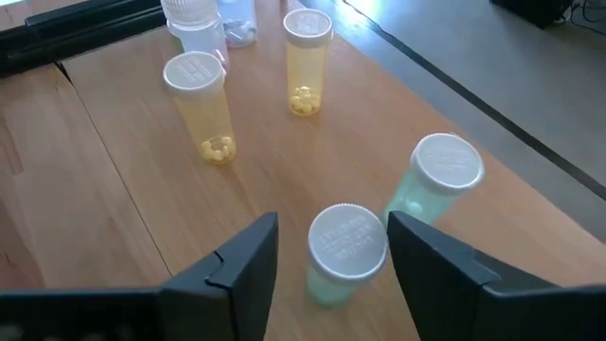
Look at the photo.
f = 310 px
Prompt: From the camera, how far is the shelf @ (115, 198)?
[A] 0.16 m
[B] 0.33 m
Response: [B]

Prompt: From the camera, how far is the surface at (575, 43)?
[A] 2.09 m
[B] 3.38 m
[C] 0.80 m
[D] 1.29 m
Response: [A]

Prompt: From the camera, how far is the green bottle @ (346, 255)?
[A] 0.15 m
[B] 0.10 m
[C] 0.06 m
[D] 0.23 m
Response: [B]

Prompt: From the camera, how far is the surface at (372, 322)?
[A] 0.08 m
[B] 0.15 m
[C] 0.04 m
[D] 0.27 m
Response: [B]

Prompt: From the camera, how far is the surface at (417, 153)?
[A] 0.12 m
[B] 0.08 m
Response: [A]

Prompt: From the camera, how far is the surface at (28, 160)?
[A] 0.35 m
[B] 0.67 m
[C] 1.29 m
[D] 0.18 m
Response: [A]

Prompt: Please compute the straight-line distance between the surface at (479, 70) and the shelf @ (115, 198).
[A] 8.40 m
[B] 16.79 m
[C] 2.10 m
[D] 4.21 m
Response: [C]

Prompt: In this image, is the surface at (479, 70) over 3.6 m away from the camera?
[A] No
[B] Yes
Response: [A]

